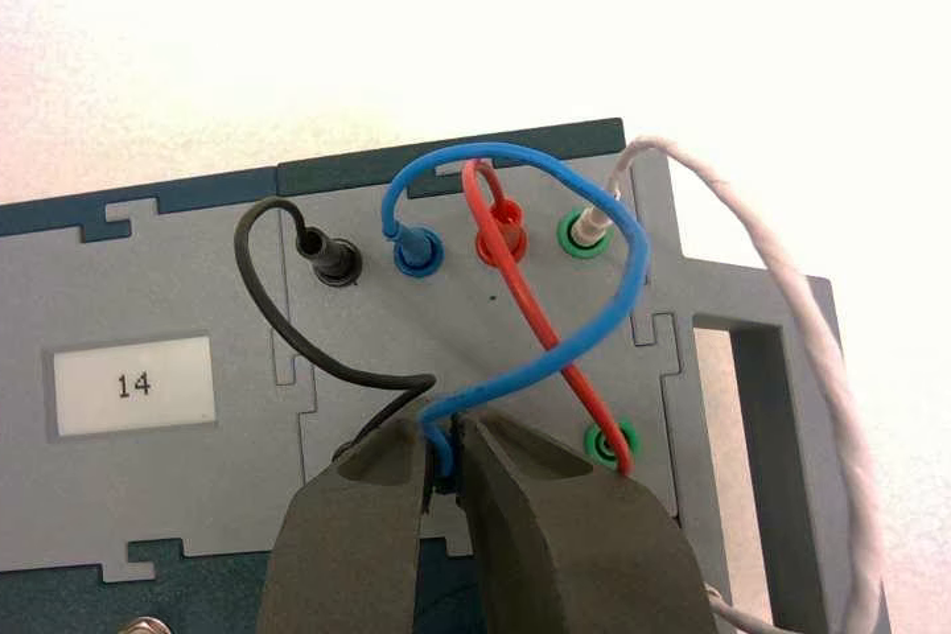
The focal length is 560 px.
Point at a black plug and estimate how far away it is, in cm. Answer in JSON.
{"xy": [333, 256], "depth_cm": 13.7}
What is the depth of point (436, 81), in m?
0.198
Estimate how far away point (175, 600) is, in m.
0.148
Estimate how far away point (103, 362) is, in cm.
15.3
